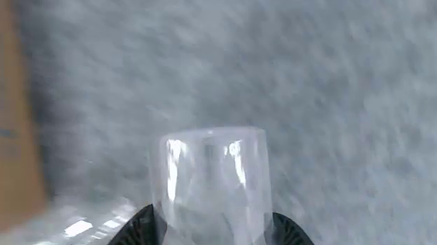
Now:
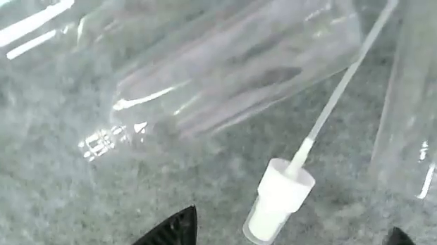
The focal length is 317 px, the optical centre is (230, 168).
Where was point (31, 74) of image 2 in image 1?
out of view
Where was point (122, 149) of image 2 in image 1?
out of view
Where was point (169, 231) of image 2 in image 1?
on the gripper
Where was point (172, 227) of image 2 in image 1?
on the gripper
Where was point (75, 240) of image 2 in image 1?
out of view
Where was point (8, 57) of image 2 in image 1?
out of view
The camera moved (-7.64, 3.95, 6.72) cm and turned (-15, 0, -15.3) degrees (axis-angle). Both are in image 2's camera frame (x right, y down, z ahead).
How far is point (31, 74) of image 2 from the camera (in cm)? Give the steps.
Same point in image 1: out of view, so can't triangulate
Depth ≈ 14.5 cm
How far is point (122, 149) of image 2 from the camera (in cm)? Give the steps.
Same point in image 1: out of view, so can't triangulate
Depth ≈ 15.8 cm
